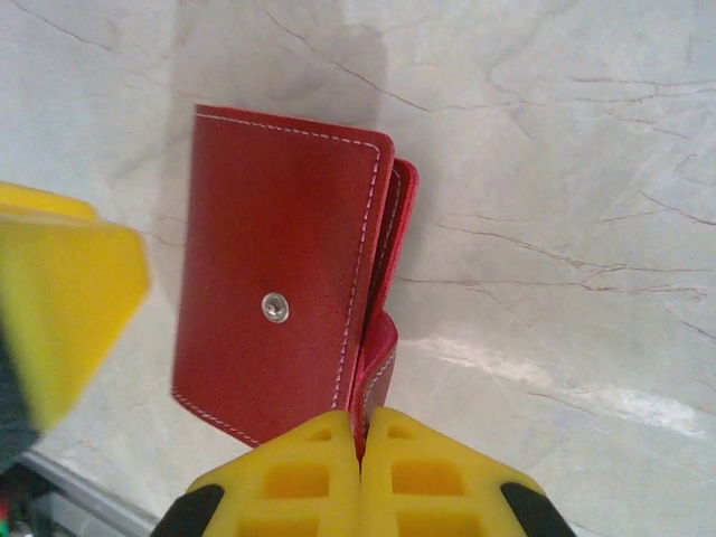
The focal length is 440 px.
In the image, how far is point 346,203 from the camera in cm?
11.2

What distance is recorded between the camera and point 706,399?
0.109 metres

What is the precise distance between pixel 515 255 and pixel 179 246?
0.124 m

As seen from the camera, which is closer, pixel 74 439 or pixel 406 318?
pixel 406 318

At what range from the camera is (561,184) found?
0.112m

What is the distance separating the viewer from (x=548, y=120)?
0.109m

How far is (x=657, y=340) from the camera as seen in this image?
11.1 centimetres

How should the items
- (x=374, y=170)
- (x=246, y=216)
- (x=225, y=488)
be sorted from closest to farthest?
(x=225, y=488)
(x=374, y=170)
(x=246, y=216)

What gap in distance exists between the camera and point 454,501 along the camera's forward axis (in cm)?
5.8

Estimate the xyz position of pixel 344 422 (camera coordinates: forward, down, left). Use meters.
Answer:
(0.084, 0.029, 0.002)

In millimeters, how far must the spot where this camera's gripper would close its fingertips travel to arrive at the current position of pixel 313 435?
17

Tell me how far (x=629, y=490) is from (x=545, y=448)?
0.024 metres

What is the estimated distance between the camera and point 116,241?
8.6cm

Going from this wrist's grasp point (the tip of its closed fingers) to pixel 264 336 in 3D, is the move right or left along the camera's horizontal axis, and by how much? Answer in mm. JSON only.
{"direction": "left", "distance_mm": 28}

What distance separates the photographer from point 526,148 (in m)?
0.113

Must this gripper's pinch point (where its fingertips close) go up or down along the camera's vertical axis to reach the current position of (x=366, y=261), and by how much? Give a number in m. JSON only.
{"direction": "up", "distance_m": 0.037}

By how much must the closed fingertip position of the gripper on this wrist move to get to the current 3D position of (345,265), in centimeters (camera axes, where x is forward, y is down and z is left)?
(2.2, -3.6, 0.3)

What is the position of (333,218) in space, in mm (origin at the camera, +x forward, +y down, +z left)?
(114, -13, 5)

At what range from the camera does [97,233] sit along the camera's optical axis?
80mm

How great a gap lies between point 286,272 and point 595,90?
9.0cm

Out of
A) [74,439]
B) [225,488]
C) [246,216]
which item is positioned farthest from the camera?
[74,439]

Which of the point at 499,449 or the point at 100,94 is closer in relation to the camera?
the point at 499,449

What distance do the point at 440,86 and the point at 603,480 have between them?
4.73 inches

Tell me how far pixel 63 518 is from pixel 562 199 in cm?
32.4

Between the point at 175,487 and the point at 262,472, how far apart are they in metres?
0.175

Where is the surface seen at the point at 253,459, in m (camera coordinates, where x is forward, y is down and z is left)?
(0.070, 0.030, 0.016)

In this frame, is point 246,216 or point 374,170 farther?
point 246,216
